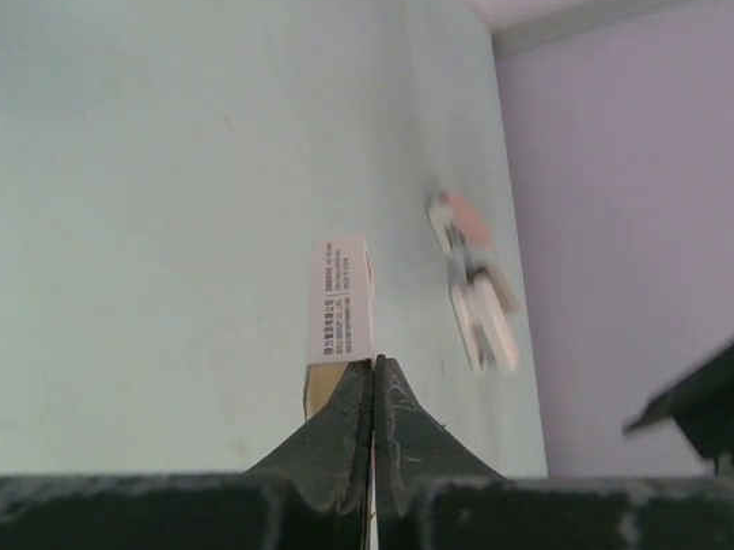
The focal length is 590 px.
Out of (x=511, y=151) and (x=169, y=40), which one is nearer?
(x=169, y=40)

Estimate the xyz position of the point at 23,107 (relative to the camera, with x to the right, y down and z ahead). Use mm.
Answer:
(-140, -68, 242)

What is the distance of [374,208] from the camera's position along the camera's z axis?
0.486 metres

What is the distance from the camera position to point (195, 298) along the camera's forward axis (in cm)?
30.8

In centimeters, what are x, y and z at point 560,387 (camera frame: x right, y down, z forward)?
(29.4, 17.1, 87.1)

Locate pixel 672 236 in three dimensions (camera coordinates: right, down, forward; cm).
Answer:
(41.9, -5.2, 79.2)

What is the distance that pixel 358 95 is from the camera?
0.485 m

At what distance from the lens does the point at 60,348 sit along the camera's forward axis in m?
0.241

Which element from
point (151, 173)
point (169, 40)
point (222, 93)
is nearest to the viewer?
point (151, 173)

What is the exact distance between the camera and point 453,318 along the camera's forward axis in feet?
1.981

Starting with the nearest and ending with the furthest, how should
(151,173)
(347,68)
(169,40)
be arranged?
1. (151,173)
2. (169,40)
3. (347,68)

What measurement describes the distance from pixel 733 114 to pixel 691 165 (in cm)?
7.7

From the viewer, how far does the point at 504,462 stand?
69.2cm

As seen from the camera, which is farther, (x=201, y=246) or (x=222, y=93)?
(x=222, y=93)

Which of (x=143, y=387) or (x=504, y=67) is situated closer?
(x=143, y=387)

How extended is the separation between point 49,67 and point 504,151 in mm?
679

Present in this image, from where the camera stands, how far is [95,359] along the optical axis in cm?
25.5

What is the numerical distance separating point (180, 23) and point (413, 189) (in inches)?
11.08

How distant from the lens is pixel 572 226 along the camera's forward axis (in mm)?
857

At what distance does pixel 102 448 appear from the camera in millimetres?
252

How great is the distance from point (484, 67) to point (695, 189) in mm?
329

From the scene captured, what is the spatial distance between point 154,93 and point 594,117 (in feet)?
2.305

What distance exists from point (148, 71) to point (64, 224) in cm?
9.8
